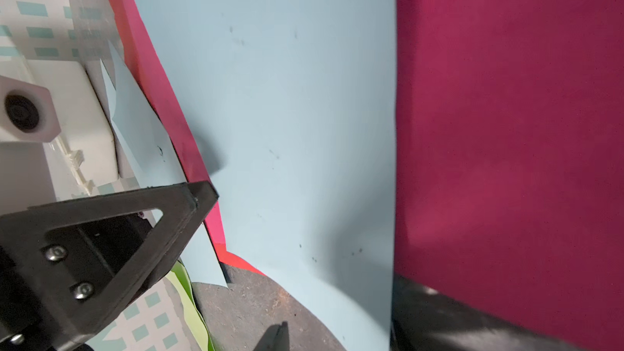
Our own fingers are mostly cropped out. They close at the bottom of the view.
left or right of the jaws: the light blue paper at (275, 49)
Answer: left
